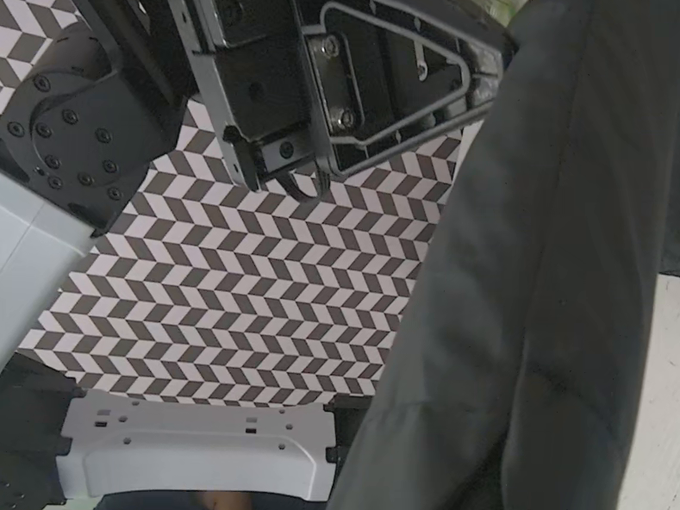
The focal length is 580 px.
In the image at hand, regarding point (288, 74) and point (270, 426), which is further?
point (270, 426)

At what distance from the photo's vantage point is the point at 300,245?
2.353 feet

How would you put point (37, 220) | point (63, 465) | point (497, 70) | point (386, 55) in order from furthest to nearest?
point (63, 465) > point (37, 220) > point (386, 55) > point (497, 70)

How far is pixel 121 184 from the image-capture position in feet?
0.977

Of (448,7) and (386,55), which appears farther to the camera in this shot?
(386,55)

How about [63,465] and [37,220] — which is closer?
[37,220]

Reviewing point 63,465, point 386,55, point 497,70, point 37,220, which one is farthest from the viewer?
point 63,465

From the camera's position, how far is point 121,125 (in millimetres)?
288

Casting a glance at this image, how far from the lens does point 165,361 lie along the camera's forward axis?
75.2 cm

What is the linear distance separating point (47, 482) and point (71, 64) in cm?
25.1

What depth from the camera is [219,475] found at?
41.9cm

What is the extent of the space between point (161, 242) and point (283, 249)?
0.138m

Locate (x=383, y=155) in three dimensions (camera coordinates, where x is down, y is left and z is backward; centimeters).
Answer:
(-3.1, -1.7, -21.0)

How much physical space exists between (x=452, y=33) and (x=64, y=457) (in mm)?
360

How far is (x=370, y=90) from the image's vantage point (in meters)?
0.207

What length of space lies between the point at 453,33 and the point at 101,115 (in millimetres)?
177

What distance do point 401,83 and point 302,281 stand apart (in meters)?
0.539

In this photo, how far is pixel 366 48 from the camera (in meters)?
0.203

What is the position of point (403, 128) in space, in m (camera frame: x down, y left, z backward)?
(-0.038, -0.024, -0.206)

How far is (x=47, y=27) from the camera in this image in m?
0.604

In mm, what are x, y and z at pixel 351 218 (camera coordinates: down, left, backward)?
(-35, -19, -710)

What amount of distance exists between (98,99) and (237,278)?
0.450 m

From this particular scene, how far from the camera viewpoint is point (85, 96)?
282 mm
